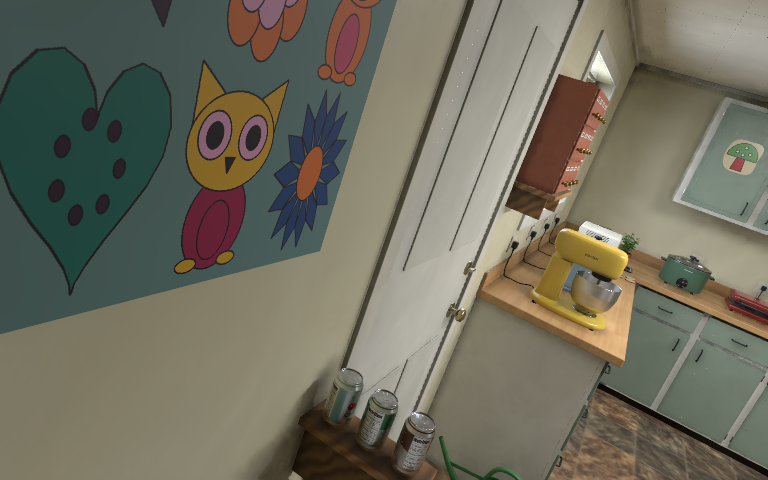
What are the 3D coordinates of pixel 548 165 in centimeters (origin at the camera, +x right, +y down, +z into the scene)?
(60.8, -27.5, 191.0)

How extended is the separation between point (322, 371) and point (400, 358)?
1.823ft

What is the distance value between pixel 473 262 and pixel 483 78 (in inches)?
35.32

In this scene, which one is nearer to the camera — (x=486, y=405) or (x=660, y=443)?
(x=486, y=405)

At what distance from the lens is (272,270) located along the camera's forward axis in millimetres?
787

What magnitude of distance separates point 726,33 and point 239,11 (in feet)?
8.930

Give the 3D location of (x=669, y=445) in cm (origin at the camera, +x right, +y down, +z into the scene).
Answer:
(188.1, 135.4, 340.6)

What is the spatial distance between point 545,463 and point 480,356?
0.528 metres

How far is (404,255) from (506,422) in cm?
138.6

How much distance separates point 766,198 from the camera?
342.2 centimetres

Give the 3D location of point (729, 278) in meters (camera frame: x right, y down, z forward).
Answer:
(2.565, 0.286, 3.839)

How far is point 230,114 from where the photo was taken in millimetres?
577

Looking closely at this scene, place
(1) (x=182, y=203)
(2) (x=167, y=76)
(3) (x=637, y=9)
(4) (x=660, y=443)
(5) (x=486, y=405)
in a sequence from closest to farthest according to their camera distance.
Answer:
(2) (x=167, y=76) < (1) (x=182, y=203) < (5) (x=486, y=405) < (3) (x=637, y=9) < (4) (x=660, y=443)

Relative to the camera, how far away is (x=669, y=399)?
3582 millimetres

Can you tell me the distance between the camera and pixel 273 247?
0.762 metres

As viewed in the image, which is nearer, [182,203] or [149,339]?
[182,203]

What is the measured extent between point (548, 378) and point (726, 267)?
250.1 cm

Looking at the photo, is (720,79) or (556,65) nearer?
(556,65)

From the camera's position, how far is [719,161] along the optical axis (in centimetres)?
349.8

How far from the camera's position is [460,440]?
242.1 centimetres

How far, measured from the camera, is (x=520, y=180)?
196.4cm

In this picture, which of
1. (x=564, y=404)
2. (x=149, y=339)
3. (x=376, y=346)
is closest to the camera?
(x=149, y=339)

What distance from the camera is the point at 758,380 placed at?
332.8 centimetres
